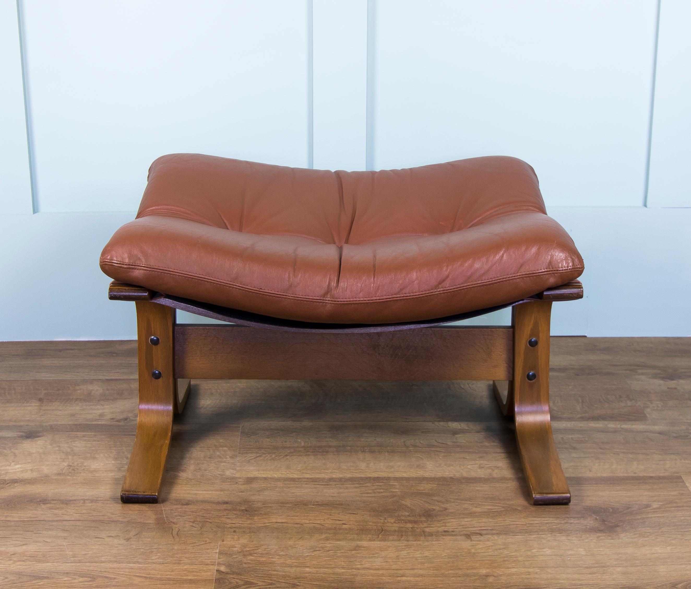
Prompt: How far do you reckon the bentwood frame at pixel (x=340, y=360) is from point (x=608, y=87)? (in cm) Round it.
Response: 74

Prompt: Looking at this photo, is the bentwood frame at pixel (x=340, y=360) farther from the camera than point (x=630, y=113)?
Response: nope

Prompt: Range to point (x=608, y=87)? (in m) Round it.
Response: 1.65

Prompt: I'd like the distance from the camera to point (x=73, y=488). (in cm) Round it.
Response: 121

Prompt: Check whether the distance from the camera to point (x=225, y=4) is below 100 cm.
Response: nope

